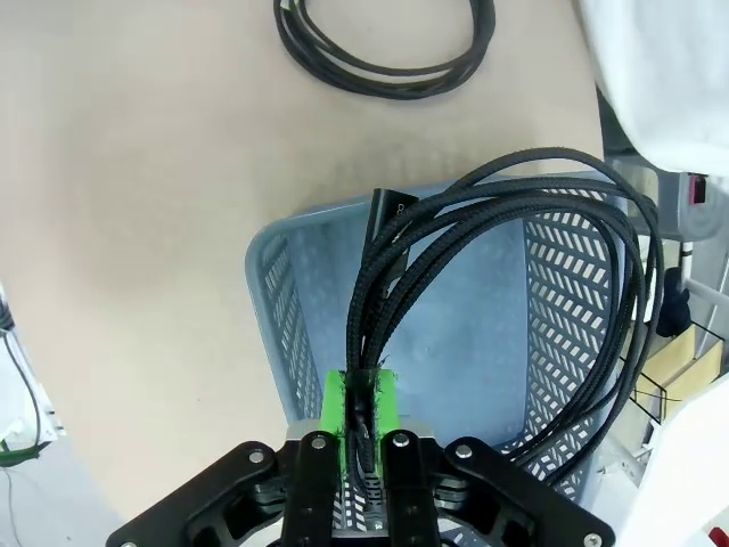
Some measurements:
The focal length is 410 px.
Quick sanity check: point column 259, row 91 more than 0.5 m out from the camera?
no
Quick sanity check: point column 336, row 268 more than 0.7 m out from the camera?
no
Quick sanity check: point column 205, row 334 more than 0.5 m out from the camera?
no
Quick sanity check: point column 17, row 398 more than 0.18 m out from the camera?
yes
